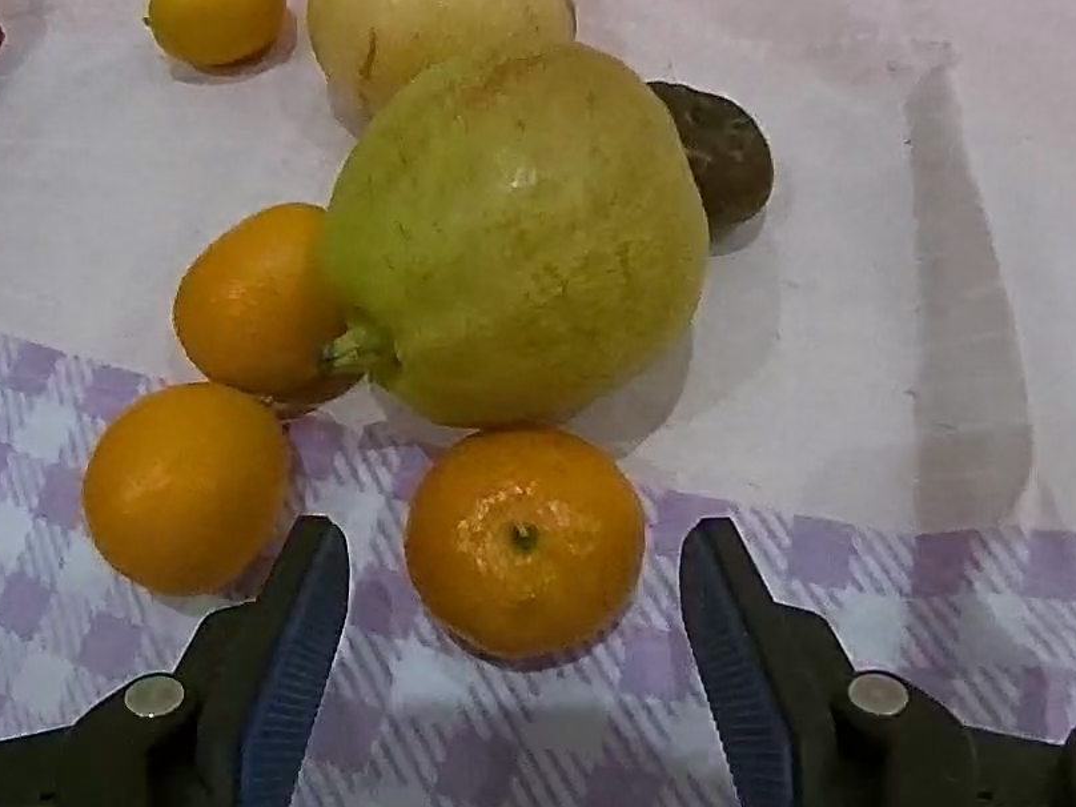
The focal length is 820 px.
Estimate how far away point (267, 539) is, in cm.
13.8
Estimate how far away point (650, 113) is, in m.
0.12
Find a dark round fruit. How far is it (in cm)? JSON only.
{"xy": [727, 153], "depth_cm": 16.0}
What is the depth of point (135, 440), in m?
0.13
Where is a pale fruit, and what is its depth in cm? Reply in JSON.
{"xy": [513, 225], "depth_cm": 10.9}
